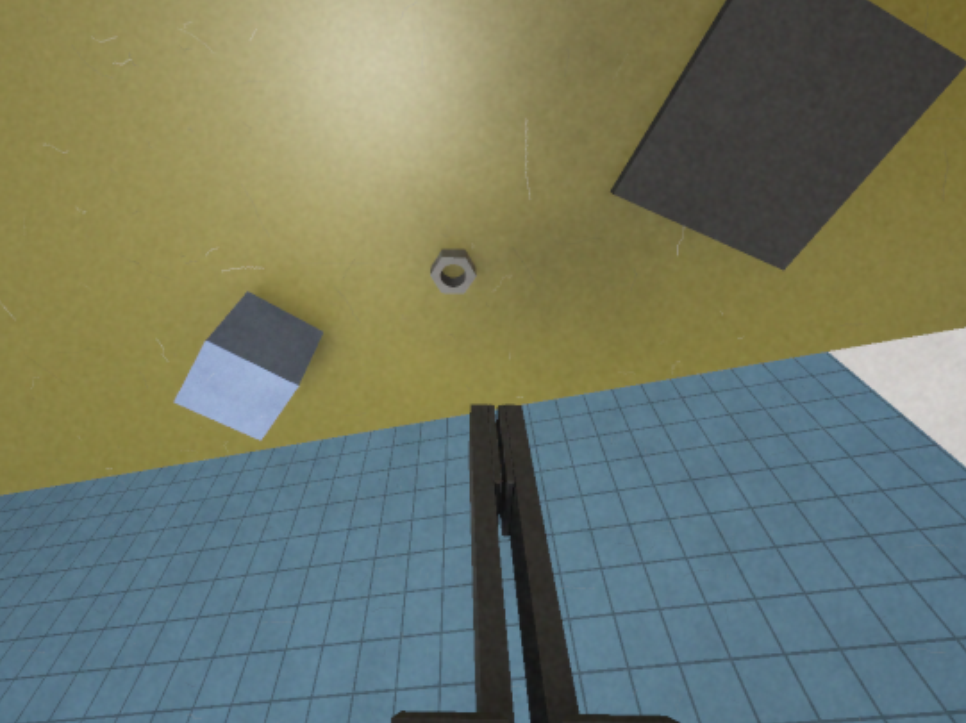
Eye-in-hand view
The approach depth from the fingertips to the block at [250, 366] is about 5.0 centimetres.
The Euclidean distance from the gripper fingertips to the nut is 8.3 centimetres.
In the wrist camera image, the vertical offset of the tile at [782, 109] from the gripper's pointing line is 6.7 centimetres up.
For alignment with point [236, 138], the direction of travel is left.
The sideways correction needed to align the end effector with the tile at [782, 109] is 9.9 centimetres to the right.
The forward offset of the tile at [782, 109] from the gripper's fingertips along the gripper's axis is 7.9 centimetres.
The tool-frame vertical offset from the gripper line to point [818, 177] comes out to 4.5 centimetres up.
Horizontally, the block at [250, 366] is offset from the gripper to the left.
